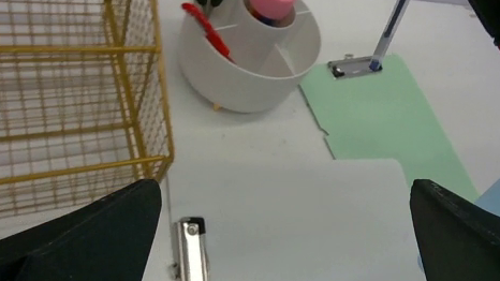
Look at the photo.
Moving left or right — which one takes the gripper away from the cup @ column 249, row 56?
Right
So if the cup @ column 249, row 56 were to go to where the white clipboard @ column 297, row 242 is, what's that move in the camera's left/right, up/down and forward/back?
Right by 2.0 inches / down by 7.9 inches / forward by 0.2 inches
